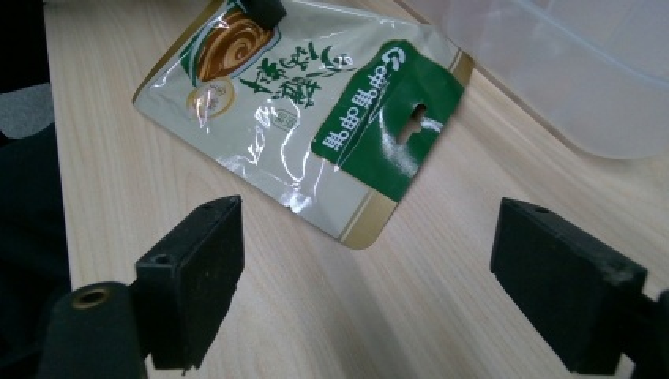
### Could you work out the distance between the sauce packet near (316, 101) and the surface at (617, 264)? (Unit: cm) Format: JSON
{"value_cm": 14.6}

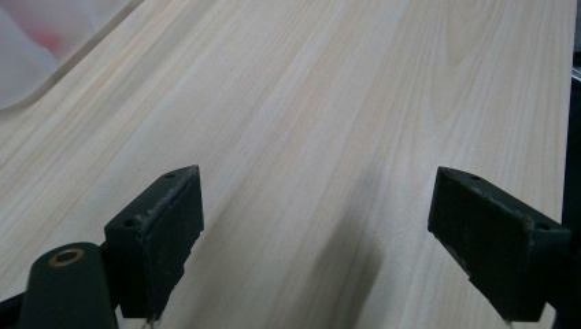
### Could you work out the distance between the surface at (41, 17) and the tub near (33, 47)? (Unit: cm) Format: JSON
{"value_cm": 1.1}

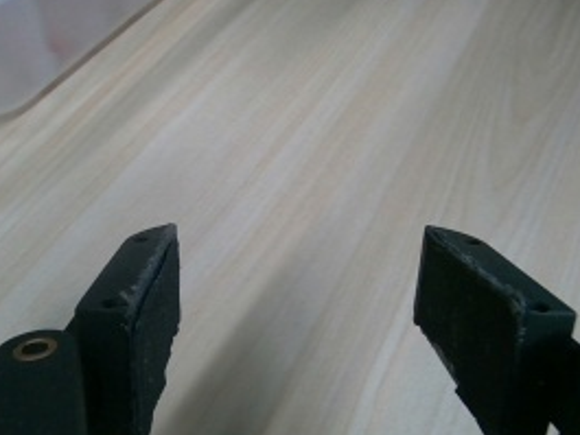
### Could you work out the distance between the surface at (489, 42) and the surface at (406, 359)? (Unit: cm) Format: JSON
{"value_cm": 16.9}

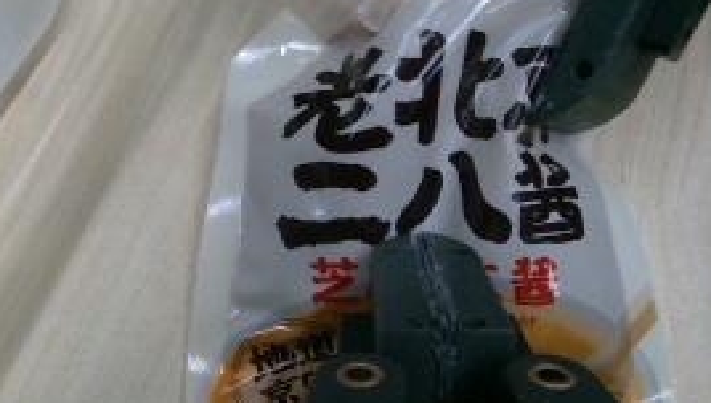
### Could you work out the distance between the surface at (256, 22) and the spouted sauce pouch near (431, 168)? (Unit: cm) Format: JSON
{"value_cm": 7.2}

